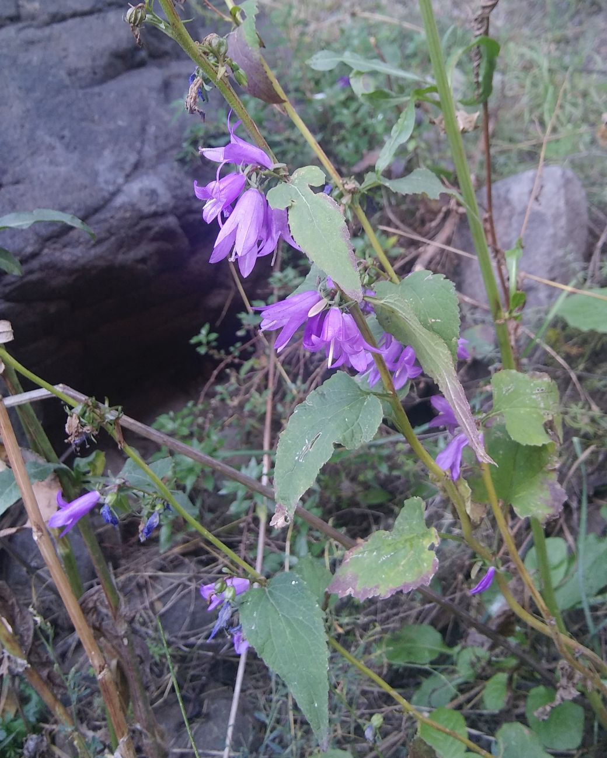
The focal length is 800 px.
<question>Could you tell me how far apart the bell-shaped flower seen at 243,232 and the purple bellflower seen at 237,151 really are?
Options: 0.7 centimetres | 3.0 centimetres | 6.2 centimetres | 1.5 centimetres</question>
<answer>3.0 centimetres</answer>
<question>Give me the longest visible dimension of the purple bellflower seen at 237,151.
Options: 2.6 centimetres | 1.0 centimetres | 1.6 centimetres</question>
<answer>2.6 centimetres</answer>
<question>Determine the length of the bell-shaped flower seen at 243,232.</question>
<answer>2.8 centimetres</answer>
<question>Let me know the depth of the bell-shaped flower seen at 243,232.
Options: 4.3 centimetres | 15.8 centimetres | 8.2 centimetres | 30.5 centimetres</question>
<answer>30.5 centimetres</answer>
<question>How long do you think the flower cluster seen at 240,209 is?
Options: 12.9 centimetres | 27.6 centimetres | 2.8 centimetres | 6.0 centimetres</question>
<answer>6.0 centimetres</answer>
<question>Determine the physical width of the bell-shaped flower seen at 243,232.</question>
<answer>1.7 centimetres</answer>
